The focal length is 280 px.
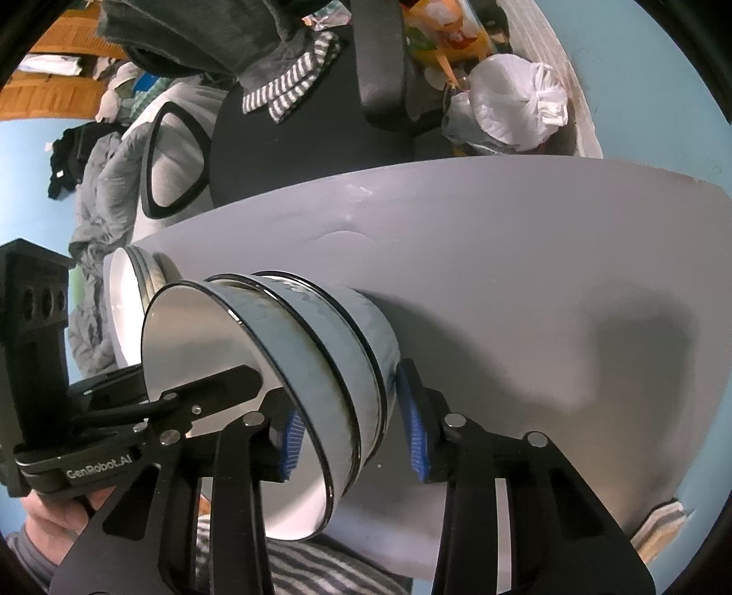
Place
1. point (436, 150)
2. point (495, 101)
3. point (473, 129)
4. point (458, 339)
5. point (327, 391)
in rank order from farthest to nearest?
point (436, 150), point (473, 129), point (495, 101), point (458, 339), point (327, 391)

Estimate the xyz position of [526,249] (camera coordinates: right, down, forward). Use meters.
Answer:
(0.083, -0.023, 0.117)

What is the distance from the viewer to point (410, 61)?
18.2 centimetres

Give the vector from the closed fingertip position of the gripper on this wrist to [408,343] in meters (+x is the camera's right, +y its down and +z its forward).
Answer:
(0.029, -0.010, 0.025)

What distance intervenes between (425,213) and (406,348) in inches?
2.94

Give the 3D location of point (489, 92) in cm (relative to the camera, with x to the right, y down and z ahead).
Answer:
(24.3, -37.0, 36.7)

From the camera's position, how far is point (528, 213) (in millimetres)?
114

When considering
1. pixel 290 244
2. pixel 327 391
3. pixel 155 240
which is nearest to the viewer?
pixel 327 391

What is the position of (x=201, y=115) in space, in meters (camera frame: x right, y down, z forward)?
(-0.606, -0.713, 0.816)

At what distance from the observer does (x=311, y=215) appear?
6.77 inches

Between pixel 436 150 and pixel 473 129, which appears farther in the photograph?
pixel 436 150

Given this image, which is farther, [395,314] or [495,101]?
[495,101]

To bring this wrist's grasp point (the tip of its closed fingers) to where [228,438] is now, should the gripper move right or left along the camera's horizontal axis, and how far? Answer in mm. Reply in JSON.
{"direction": "left", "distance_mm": 37}

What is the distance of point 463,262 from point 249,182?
49.0 centimetres

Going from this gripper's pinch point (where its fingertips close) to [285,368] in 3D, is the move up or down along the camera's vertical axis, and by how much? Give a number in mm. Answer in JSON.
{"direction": "up", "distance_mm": 18}

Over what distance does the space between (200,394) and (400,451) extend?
5.16 inches

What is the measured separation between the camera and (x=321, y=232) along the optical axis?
0.170 m

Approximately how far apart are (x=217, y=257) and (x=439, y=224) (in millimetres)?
187

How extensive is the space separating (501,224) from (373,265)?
74 millimetres

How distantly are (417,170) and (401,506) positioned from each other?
0.775 ft

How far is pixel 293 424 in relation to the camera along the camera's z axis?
8.0cm

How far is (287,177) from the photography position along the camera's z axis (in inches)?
17.81

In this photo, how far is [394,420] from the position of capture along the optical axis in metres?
0.167

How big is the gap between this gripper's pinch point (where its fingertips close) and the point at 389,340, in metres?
0.023

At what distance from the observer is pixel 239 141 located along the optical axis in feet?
1.610

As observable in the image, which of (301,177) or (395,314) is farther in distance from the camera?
(301,177)

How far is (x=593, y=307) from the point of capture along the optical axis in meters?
0.103
